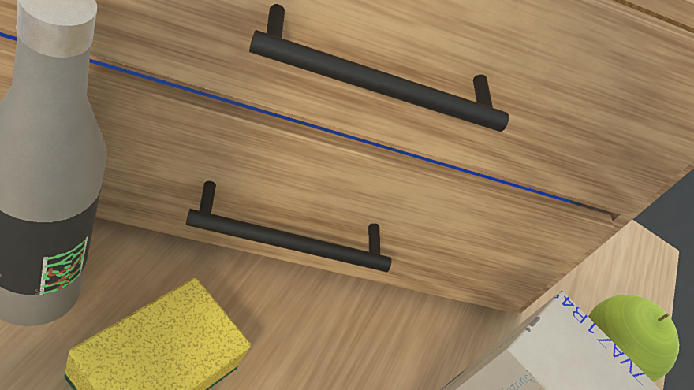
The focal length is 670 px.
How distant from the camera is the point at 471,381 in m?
0.354

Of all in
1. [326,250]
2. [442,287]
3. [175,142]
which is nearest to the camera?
[175,142]

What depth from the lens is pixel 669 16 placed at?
356 millimetres

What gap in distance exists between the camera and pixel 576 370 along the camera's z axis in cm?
33.6

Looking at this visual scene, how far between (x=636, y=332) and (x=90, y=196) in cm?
42.7

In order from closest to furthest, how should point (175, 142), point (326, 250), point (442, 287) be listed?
point (175, 142)
point (326, 250)
point (442, 287)

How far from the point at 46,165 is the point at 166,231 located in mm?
172

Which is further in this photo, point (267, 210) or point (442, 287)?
point (442, 287)

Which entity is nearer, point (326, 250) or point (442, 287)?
point (326, 250)

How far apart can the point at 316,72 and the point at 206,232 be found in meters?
0.199

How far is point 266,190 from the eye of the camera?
0.448 meters

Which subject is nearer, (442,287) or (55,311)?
(55,311)

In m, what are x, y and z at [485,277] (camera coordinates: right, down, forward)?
(0.109, 0.065, 0.527)

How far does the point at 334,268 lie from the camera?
0.518m

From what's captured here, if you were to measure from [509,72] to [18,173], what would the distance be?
10.12 inches

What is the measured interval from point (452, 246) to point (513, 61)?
0.564 ft

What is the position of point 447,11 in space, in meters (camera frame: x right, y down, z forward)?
(0.051, -0.093, 0.341)

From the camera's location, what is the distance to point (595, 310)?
0.573 m

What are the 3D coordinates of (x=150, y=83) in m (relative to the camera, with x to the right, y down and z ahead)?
(-0.114, -0.064, 0.388)

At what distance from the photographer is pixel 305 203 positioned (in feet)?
1.504

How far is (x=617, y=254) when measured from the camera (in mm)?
695

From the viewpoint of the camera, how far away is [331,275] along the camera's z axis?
0.537 m

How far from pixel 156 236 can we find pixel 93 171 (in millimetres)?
165
